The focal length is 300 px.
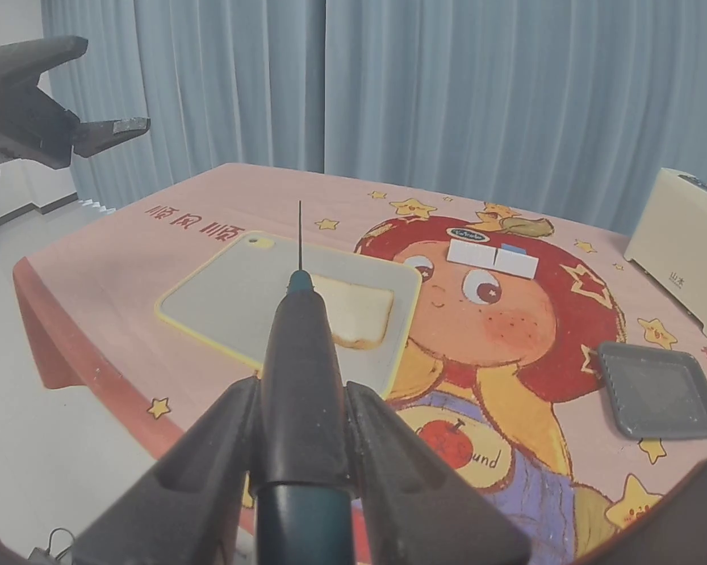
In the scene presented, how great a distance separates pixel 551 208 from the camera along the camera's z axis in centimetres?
95.1

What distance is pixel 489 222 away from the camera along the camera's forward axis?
19.47 inches

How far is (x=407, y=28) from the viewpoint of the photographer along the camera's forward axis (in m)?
0.771

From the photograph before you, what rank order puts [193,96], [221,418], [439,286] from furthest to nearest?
[193,96]
[439,286]
[221,418]

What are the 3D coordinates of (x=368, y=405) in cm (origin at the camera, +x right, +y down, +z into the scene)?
(0.5, 3.5, 8.3)

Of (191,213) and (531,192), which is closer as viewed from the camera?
(191,213)

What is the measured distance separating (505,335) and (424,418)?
0.429 feet

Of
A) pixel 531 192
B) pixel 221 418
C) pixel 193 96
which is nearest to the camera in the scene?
pixel 221 418

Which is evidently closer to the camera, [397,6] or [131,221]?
[131,221]

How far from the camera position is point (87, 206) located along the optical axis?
2169 millimetres

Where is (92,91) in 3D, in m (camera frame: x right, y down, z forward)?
(-1.869, -1.346, 1.319)

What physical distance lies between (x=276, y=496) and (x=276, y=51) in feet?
4.230

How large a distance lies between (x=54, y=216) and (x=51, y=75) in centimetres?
142.6

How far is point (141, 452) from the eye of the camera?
16.8 cm

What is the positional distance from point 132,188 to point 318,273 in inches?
86.45

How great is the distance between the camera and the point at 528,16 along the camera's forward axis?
62.5cm

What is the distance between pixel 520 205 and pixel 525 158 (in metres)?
0.169

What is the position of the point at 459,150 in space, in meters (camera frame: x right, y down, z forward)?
(0.388, -0.452, 0.959)

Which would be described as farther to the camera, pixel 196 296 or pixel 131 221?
pixel 131 221

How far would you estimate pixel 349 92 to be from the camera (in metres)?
0.923

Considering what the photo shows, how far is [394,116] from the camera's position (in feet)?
3.103

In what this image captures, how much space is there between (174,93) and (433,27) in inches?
51.58

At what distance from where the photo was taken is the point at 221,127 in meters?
1.213
